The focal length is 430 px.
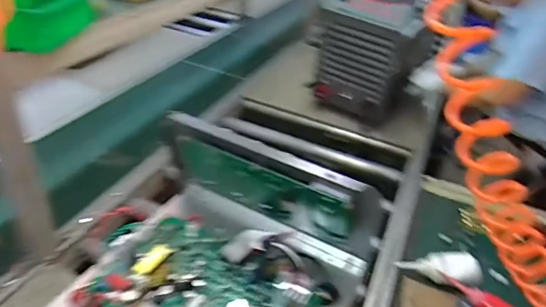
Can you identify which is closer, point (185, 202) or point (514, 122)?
point (185, 202)

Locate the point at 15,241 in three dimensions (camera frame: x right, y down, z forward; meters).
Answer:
(-0.487, 0.166, 0.840)

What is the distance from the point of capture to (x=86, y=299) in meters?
0.412

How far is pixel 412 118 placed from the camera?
141.4 cm

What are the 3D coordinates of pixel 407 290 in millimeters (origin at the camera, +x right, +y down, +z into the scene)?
(273, 277, 850)

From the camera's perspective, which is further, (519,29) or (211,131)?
(519,29)

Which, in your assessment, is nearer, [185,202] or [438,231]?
[185,202]

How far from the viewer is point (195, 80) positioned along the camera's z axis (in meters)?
1.592

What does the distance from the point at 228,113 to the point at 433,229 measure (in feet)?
2.672

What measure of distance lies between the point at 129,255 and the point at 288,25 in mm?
1861

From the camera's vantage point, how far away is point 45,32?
742mm

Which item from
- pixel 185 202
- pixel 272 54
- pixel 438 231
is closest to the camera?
pixel 185 202

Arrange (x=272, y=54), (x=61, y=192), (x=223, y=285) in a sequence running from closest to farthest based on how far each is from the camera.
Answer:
(x=223, y=285), (x=61, y=192), (x=272, y=54)

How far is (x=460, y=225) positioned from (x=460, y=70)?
66.6cm

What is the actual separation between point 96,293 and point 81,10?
1.968 feet

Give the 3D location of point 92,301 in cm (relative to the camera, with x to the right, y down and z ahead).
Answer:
(-16.9, 13.9, 41.3)

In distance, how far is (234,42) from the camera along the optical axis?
220.7cm

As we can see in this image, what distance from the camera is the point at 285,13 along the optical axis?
2.191 m

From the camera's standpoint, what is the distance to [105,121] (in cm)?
149.0

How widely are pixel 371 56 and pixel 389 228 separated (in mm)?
505

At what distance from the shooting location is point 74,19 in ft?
2.649

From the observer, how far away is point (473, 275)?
2.865 feet

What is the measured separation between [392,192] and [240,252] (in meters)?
0.797
